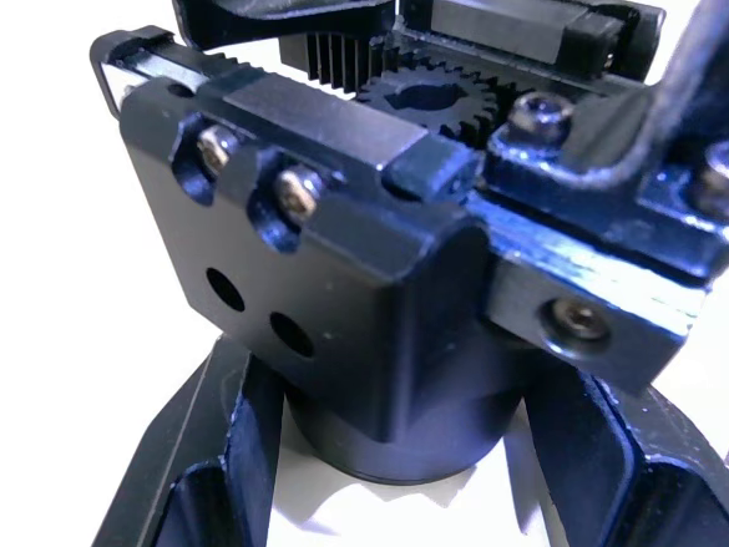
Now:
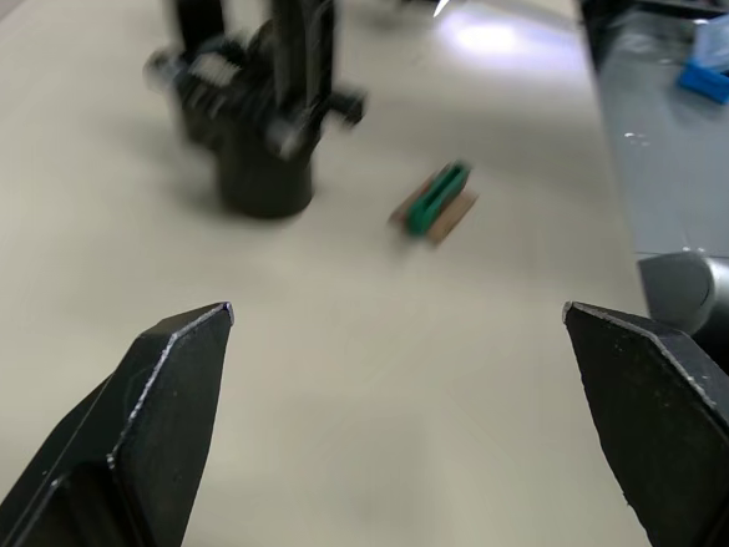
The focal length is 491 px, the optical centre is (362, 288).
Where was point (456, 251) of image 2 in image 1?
out of view
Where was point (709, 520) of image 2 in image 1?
on the gripper
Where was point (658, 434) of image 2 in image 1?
on the gripper
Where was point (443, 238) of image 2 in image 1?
out of view
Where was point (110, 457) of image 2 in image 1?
on the gripper
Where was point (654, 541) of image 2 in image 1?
on the gripper
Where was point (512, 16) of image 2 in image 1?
out of view
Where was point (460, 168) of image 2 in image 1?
out of view
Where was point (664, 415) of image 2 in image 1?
on the gripper
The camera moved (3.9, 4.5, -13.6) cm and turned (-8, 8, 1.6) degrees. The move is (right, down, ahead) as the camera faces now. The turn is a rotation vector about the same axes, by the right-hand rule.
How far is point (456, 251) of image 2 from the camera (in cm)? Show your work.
In image 1: out of view, so can't triangulate
Depth ≈ 22.7 cm
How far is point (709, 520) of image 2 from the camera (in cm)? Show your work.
In image 1: it moves with the camera, so can't triangulate
Depth ≈ 6.1 cm
